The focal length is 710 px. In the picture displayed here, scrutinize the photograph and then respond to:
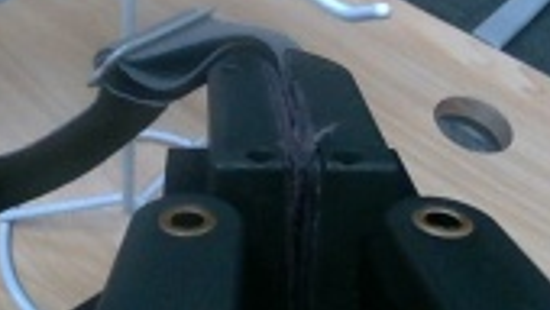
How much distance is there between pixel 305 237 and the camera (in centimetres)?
8.6

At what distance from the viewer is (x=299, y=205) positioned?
3.35 inches

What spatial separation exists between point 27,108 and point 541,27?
4.687ft

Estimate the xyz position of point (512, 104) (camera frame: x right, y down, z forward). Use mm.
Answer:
(154, -34, 477)

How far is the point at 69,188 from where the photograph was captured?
1.204 feet

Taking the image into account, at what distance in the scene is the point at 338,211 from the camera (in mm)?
84

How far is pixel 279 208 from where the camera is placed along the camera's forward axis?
84mm

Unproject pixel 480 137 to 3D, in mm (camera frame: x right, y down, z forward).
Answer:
(126, -12, 455)

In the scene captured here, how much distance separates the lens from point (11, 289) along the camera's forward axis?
323mm

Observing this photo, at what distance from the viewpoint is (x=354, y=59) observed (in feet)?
1.579

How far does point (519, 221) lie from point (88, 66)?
10.57 inches

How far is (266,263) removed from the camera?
85 millimetres

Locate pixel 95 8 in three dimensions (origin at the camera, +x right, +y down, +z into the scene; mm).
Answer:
(-125, -102, 472)

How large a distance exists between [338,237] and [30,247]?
28.9 centimetres

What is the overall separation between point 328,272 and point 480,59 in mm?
447

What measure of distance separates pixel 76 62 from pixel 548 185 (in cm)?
29.4

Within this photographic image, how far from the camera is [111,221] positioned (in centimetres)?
36.1
